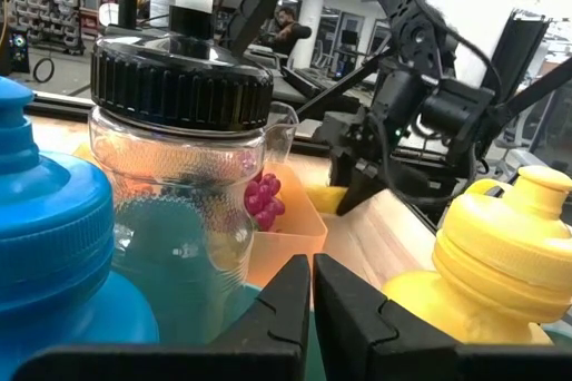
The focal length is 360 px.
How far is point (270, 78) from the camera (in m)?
0.14
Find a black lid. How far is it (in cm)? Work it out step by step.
Pixel: (170, 81)
Endpoints: (92, 68), (270, 93)
Apparent span = sqrt((270 - 92)^2 + (93 - 68)^2) = 180 px
Real span: about 6.2 cm
Distance from the camera = focal length * real span / apparent span = 360 * 6.2 / 180 = 12.4 cm
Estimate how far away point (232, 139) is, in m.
0.13
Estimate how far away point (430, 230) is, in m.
0.55
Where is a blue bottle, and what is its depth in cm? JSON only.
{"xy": [22, 291], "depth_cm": 7.7}
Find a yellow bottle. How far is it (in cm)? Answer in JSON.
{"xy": [516, 262], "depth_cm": 11.8}
